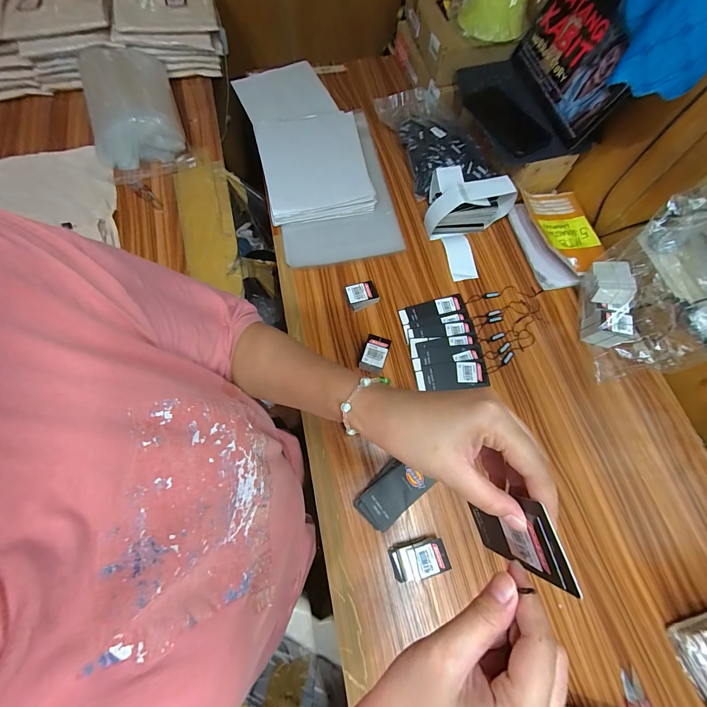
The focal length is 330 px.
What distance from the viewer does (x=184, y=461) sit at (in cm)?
21.6

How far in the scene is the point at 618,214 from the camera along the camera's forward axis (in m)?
0.606

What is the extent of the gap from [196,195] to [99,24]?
1.457 feet

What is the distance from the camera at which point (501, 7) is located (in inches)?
24.05

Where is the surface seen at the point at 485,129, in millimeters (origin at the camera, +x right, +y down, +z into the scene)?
(282, -477, 699)

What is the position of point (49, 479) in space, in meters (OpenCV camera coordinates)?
(-0.146, 0.060, 0.161)

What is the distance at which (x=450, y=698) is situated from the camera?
162mm

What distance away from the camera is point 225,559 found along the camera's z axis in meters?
0.248

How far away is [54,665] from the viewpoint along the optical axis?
0.462 ft

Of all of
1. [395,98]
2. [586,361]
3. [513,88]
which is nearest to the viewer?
[586,361]

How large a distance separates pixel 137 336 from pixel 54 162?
31.86 inches

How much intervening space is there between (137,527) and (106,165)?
2.750ft

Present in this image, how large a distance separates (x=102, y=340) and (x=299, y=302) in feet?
1.462

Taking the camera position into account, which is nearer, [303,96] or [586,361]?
[586,361]

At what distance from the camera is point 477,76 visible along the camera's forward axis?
706mm

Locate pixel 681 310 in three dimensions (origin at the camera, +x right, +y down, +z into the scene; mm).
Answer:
(494, -65, 498)

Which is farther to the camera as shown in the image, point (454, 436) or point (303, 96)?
point (303, 96)

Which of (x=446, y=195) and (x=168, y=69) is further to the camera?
(x=168, y=69)

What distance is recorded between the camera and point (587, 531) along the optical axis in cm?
49.3

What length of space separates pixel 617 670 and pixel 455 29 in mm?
1102

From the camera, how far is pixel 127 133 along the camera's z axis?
26.22 inches

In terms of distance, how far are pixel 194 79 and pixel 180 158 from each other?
0.956 feet

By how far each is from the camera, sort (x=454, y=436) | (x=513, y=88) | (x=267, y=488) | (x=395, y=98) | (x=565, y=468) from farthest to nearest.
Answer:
(x=395, y=98), (x=513, y=88), (x=565, y=468), (x=267, y=488), (x=454, y=436)
